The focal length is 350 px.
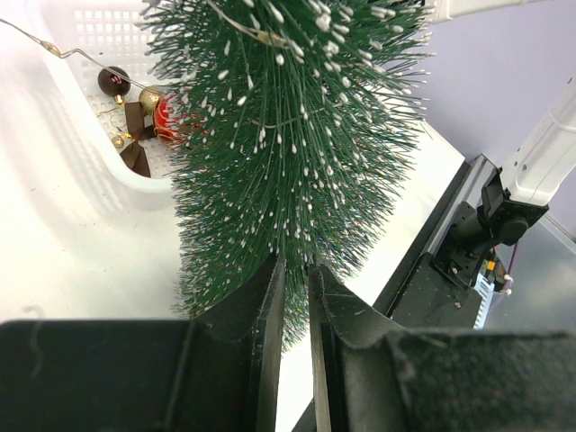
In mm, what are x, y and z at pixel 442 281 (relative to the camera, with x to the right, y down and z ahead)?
(228, 98, 533)

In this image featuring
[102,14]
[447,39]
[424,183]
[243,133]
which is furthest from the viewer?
[447,39]

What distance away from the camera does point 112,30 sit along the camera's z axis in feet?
1.414

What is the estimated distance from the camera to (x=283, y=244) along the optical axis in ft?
0.520

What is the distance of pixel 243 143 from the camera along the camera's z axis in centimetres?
13.7

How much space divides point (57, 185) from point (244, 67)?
334mm

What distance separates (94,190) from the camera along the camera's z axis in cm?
37.8

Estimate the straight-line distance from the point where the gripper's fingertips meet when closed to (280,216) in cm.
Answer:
2.0

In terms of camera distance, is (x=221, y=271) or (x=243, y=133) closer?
(x=243, y=133)

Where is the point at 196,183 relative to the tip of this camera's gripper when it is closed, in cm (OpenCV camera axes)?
(-4.5, -3.5, 1.3)

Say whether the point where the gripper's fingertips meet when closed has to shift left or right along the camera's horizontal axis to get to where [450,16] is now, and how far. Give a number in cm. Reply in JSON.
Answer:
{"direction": "right", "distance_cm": 14.4}

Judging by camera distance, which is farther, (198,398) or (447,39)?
(447,39)

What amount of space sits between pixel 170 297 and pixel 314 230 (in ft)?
0.828

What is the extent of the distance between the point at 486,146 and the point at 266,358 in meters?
0.869

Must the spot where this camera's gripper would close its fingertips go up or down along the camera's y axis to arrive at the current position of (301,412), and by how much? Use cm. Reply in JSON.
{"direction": "down", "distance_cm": 17.9}

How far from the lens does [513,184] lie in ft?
1.517

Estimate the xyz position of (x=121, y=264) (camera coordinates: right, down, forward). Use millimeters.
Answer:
(-172, 48, 352)

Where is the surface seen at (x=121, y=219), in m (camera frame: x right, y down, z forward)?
(-0.183, 0.003, 0.376)

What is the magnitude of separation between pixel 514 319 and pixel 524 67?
480 mm

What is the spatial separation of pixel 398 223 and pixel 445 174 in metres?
0.219

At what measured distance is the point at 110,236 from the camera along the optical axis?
362mm

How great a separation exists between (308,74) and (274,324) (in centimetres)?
8.0

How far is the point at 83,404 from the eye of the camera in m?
0.029

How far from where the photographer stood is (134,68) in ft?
1.548

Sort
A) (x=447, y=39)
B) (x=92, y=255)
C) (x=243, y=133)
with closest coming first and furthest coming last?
(x=243, y=133) → (x=92, y=255) → (x=447, y=39)

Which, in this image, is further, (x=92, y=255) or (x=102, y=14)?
(x=102, y=14)

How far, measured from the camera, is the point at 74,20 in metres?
0.410
